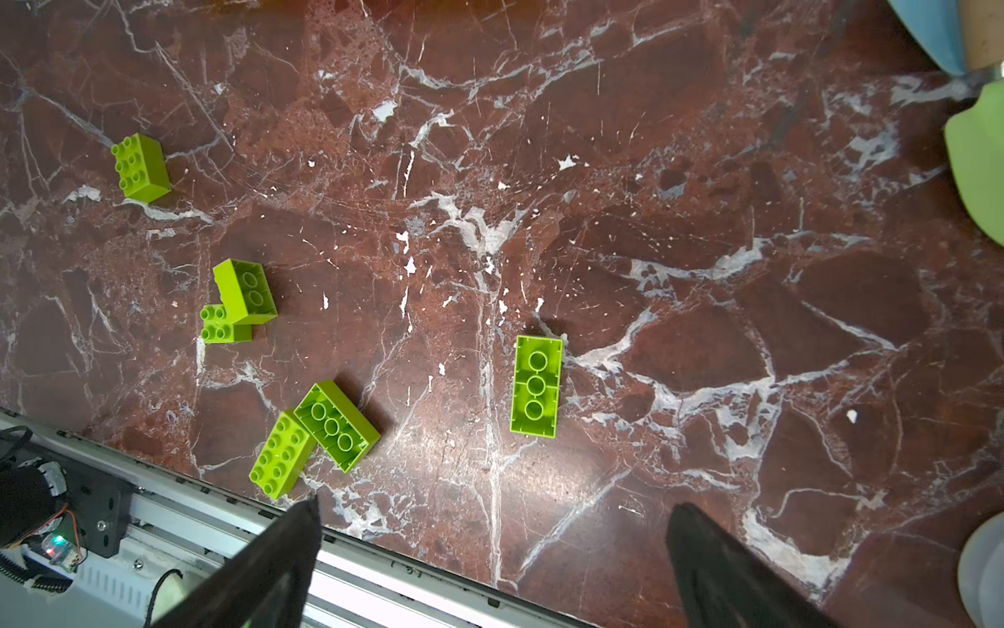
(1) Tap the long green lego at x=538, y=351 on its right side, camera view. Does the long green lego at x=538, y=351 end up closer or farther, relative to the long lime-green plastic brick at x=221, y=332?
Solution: Closer.
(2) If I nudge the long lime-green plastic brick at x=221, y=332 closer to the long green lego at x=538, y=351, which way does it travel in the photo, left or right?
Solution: Right.
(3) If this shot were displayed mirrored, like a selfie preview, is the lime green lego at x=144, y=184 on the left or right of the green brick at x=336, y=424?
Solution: Right.
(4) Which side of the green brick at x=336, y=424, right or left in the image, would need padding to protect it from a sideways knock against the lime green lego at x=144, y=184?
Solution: Left.
